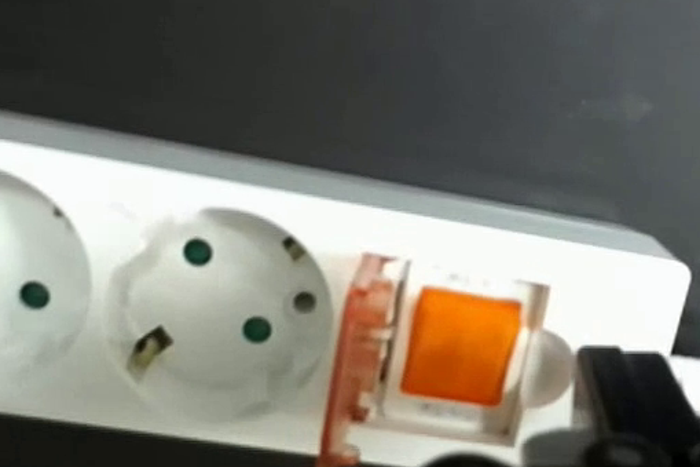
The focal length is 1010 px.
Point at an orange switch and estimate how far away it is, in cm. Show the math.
Position in the image: (466, 325)
Edge pixels: (453, 399), (471, 293)
Span in the image = sqrt((471 - 453)^2 + (399 - 293)^2) = 108 px
Actual span: about 2.1 cm
Distance from the camera = focal length * actual span / span in the image = 1010 * 2.1 / 108 = 19.6 cm
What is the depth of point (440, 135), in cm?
21.5
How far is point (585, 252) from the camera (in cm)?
18.4
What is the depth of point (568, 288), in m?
0.185
